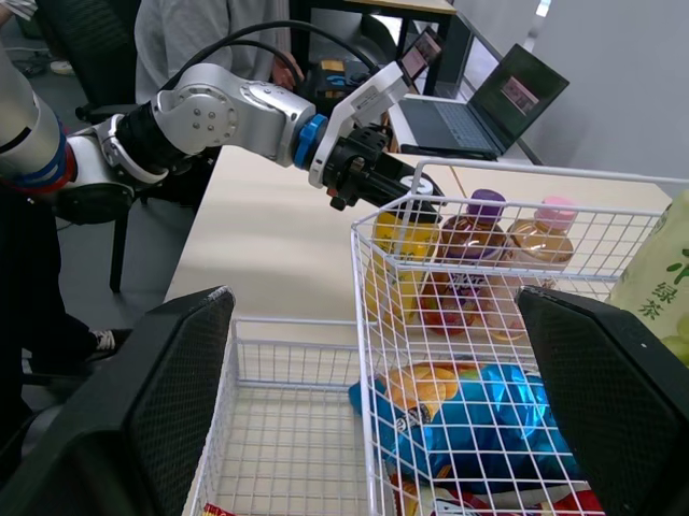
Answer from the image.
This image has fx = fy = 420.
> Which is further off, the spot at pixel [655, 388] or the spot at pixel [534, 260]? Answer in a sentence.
Between the spot at pixel [534, 260] and the spot at pixel [655, 388], the one that lies farther from the camera is the spot at pixel [534, 260].
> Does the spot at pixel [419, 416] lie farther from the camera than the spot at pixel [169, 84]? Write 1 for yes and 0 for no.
0
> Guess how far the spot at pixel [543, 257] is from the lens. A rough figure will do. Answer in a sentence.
The range from the camera to the spot at pixel [543, 257] is 0.38 meters.
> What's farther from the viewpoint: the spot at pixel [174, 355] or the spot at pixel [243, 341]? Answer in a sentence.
Measured from the camera, the farther of the spot at pixel [174, 355] and the spot at pixel [243, 341] is the spot at pixel [243, 341].
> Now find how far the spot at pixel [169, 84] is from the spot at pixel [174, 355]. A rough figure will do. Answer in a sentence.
The actual distance between the spot at pixel [174, 355] and the spot at pixel [169, 84] is close to 0.37 meters.
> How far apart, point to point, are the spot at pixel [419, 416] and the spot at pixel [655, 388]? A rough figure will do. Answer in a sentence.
The spot at pixel [419, 416] and the spot at pixel [655, 388] sit about 0.22 meters from each other.
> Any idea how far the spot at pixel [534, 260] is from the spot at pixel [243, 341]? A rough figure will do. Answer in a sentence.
Measured point to point, the spot at pixel [534, 260] and the spot at pixel [243, 341] are 0.27 meters apart.
